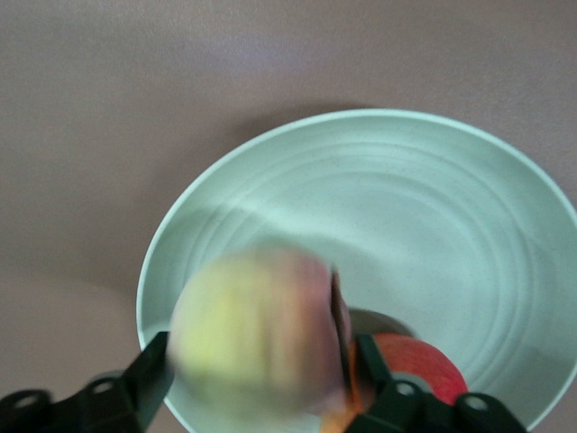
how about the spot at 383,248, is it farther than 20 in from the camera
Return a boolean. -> false
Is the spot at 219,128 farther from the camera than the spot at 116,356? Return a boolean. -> false
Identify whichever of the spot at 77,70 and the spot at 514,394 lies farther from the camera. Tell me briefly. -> the spot at 514,394
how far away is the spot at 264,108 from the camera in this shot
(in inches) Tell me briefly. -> Somewhere near 6.7 in.
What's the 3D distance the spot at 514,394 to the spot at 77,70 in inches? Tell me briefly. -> Roughly 11.3 in.
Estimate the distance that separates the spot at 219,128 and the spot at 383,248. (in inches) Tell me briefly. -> Around 4.2 in, point to point.
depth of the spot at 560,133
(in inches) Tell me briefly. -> Its depth is about 6.7 in.
